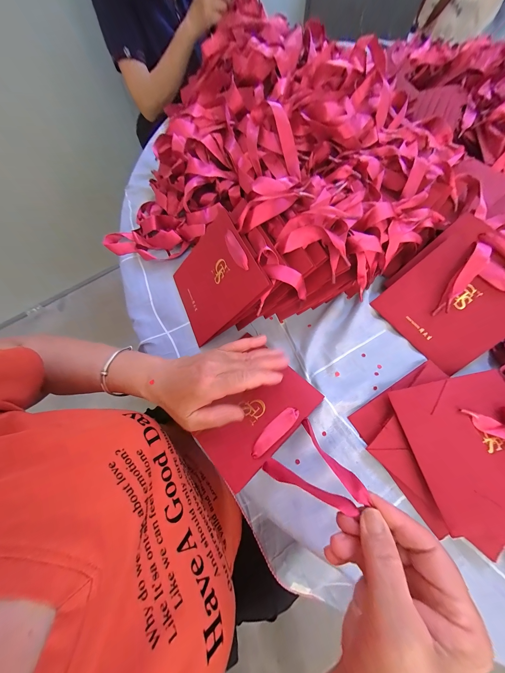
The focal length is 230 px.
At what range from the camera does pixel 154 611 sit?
164 millimetres

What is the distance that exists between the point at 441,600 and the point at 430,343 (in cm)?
26.4

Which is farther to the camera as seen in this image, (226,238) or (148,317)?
(148,317)

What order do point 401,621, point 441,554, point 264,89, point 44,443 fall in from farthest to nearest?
point 264,89, point 44,443, point 441,554, point 401,621

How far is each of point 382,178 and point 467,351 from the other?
0.27m

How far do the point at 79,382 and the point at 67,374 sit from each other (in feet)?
0.06

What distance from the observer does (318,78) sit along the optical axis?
35.7 cm

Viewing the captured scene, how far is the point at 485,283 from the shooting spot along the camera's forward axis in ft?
0.96

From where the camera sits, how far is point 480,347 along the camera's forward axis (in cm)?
29.1

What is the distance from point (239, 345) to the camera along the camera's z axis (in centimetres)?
27.0

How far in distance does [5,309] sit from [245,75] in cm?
55.1

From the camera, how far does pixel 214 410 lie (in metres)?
0.23

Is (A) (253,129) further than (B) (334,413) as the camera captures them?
Yes

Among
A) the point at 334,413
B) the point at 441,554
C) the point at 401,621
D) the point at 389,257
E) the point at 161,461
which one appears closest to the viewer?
the point at 401,621

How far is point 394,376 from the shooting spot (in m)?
0.30

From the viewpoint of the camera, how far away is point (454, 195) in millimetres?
325

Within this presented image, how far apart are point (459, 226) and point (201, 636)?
52.7cm

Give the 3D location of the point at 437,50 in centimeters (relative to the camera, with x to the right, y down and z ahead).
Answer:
(44.1, -68.0, 53.6)

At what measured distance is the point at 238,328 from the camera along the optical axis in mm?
328

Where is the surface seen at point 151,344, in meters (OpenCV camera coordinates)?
(-0.144, 0.012, 0.323)

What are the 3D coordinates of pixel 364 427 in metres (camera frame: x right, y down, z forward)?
(0.137, 0.111, 0.276)

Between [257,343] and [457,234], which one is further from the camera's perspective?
[457,234]

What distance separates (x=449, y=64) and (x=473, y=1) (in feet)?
1.07
